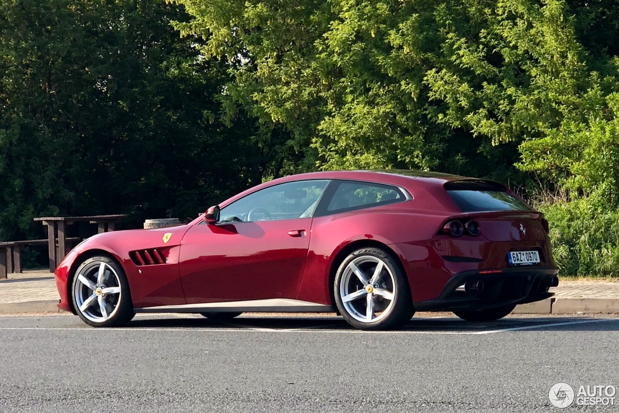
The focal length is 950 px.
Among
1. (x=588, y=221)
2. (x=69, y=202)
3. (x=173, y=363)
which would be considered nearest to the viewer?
(x=173, y=363)

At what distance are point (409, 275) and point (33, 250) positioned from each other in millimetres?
21329

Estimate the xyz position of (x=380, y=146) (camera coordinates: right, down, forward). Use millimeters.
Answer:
(1652, -1387, 22250)

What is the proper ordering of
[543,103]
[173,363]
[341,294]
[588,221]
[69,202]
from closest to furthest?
[173,363]
[341,294]
[588,221]
[543,103]
[69,202]

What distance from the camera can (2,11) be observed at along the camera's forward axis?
26406mm

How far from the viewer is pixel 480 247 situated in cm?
794

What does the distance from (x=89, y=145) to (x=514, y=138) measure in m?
15.3

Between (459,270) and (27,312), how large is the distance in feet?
22.0

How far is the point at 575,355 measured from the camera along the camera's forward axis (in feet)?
22.0

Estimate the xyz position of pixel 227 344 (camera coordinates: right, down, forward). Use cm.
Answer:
(-68, 114, 793)

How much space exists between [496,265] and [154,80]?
23.5m

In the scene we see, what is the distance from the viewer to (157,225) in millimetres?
10250

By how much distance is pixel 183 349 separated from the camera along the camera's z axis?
7648mm

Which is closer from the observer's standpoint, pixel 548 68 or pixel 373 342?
pixel 373 342

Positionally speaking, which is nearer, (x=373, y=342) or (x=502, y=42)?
(x=373, y=342)

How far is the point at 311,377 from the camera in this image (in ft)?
20.3

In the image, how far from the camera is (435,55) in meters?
21.5

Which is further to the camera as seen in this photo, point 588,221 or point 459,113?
point 459,113

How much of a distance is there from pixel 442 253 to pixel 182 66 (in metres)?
24.5

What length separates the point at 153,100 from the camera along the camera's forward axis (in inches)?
1230

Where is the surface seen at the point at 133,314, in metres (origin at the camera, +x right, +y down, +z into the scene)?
(-1.74, 1.07, 9.44)

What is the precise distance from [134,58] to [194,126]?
3439 millimetres

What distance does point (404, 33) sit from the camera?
2158 centimetres
